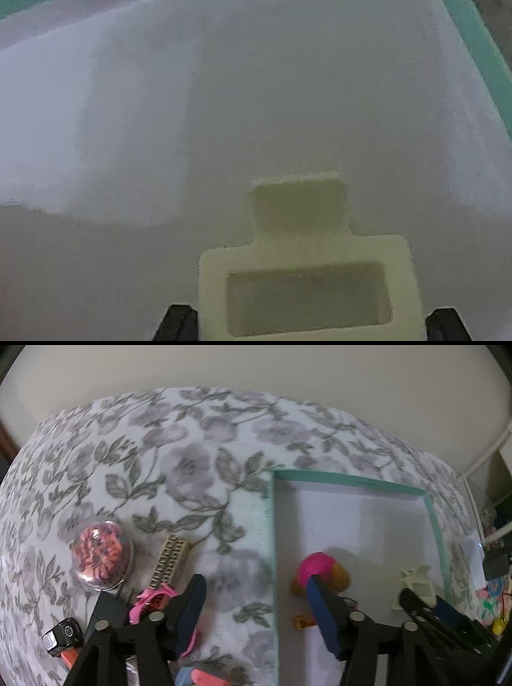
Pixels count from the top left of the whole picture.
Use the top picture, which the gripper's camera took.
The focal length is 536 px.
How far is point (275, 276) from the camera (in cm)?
11.9
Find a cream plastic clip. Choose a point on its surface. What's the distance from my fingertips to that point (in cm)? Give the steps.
Where the fingertips would meet: at (311, 324), depth ≈ 12.9 cm
Cream plastic clip: at (311, 312), depth ≈ 11.5 cm
Forward = object depth - fingertip depth = 11.5 - 12.9 = -1.4 cm
Right of the fingertips ≈ 0.0 cm
Down from the fingertips ≈ -0.7 cm
Distance = sqrt(forward^2 + right^2 + down^2) = sqrt((-1.4)^2 + 0.0^2 + (-0.7)^2) = 1.6 cm
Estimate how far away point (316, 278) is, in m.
0.120
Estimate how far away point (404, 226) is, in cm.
15.2
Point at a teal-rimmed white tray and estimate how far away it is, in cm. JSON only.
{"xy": [506, 86], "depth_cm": 14.0}
